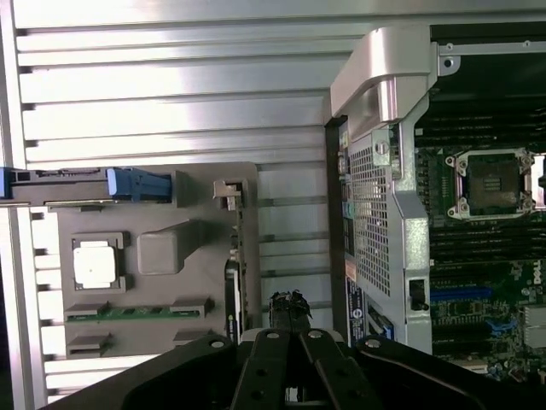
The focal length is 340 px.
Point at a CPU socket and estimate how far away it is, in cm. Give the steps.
Position in the image: (491, 177)
Edges: (456, 186), (531, 182)
Size in pixels = sqrt((531 - 456)**2 + (186 - 182)**2) = 75 px
Real size ~ 8.2 cm
Distance from the camera = focal length * real size / size in pixels = 340 * 8.2 / 75 = 37.2 cm
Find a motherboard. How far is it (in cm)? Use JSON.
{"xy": [480, 149], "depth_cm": 36.0}
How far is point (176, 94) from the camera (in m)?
0.37
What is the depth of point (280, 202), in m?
0.38
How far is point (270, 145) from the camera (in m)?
0.37
